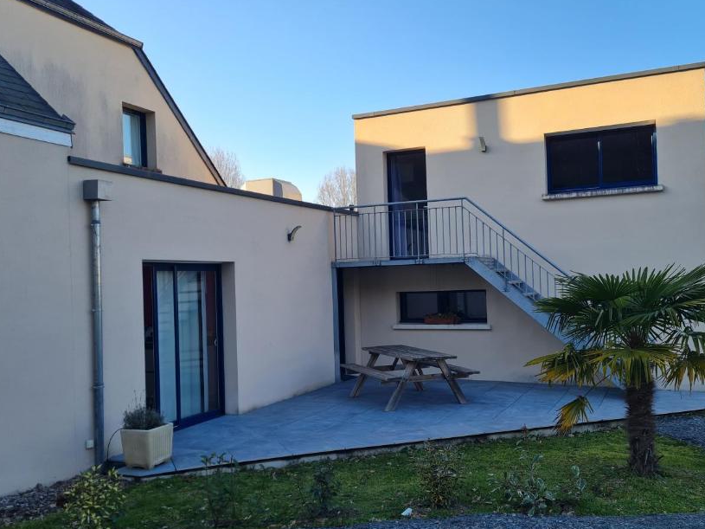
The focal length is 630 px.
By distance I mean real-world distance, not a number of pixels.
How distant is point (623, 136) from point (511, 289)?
12.2 feet

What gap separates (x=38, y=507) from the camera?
19.3 feet

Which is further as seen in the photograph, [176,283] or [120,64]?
[120,64]

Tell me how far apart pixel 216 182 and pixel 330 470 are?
11.2m

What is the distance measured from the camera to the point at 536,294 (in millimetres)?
10788

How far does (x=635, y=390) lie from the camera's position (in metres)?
6.05

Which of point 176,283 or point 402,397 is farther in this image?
point 402,397

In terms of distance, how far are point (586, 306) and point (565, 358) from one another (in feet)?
1.79

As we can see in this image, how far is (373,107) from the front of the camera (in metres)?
13.4

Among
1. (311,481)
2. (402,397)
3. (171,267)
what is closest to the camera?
(311,481)

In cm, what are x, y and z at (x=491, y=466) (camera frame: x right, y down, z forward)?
(150, 217, 669)

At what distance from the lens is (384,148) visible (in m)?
13.3

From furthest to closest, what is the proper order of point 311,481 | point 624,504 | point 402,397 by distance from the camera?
point 402,397 → point 311,481 → point 624,504

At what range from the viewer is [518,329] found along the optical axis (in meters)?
11.9

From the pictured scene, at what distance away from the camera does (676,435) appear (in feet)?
26.3

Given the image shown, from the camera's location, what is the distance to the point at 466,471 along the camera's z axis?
6.49 metres

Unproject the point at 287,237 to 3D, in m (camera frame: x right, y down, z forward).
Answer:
(-1.13, -0.47, 10.99)

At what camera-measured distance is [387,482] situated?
628 cm

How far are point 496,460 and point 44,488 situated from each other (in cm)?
476

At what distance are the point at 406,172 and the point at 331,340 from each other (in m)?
3.95

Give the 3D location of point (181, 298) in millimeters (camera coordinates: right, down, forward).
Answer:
(-2426, 479, 8956)

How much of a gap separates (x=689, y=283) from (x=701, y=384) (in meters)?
5.89
